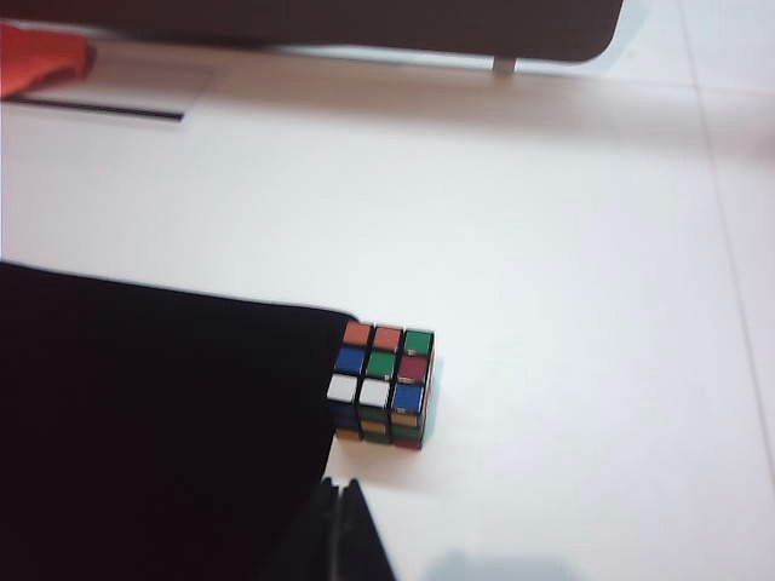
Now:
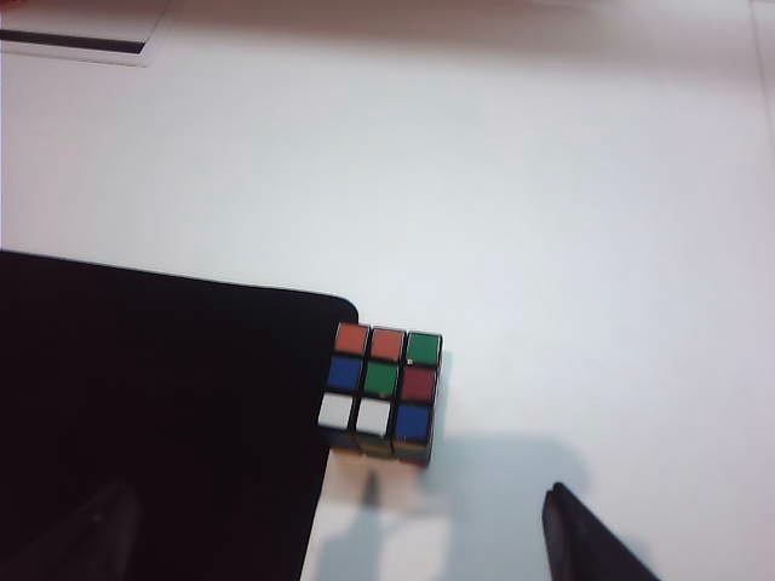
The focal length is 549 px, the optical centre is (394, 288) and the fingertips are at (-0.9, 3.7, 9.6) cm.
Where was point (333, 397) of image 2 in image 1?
[340, 377]
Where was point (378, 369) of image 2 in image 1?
[379, 357]
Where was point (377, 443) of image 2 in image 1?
[377, 418]
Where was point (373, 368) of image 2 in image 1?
[375, 355]
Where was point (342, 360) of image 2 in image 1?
[348, 349]
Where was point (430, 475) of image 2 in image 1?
[422, 457]
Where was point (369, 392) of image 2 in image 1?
[371, 374]
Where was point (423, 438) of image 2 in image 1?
[416, 411]
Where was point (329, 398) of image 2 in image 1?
[337, 378]
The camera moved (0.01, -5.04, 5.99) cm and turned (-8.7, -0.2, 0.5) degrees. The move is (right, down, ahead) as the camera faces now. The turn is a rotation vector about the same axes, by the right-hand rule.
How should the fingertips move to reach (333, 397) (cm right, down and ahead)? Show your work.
Same point in image 1: (340, 377)
Lens distortion: small
Without the rotation = (340, 377) rotated by (8.7, 0.2, -0.5) degrees = (343, 293)
Disparity in y = 293 - 397 = -104 px
Pixels from centre = 293 - 288 = 5 px
Depth = (focal length * move down - pixels from centre * move ahead) / disparity = (549 * (-5.04) - 5 * 5.99) / (-104) = (-2766.96 - 29.95) / (-104) = -2796.91 / (-104) = 26.9 cm
Right of the camera = (x - centre x) * depth / focal length = (333 - 394) * 26.9 / 549 = -3.0 cm
Down from the camera = (y - centre y) * depth / focal length = (397 - 288) * 26.9 / 549 = 5.3 cm
Offset = (right, down, depth) - fingertips = (-3.0, 5.3, 26.9) - (-0.9, 3.7, 9.6) = (-2.1, 1.6, 17.3) cm
Would closing now pinch that exact spot? no
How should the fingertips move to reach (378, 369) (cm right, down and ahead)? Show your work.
Same point in image 1: (379, 357)
Lens distortion: small
Without the rotation = (379, 357) rotated by (8.7, 0.2, -0.5) degrees = (381, 273)
Disparity in y = 273 - 369 = -96 px
Pixels from centre = 273 - 288 = -15 px
Depth = (focal length * move down - pixels from centre * move ahead) / disparity = (549 * (-5.04) - (-15) * 5.99) / (-96) = (-2766.96 - (-89.85)) / (-96) = -2677.11 / (-96) = 27.9 cm
Right of the camera = (x - centre x) * depth / focal length = (378 - 394) * 27.9 / 549 = -0.8 cm
Down from the camera = (y - centre y) * depth / focal length = (369 - 288) * 27.9 / 549 = 4.1 cm
Offset = (right, down, depth) - fingertips = (-0.8, 4.1, 27.9) - (-0.9, 3.7, 9.6) = (0.1, 0.4, 18.3) cm
Would closing now pinch that exact spot? no
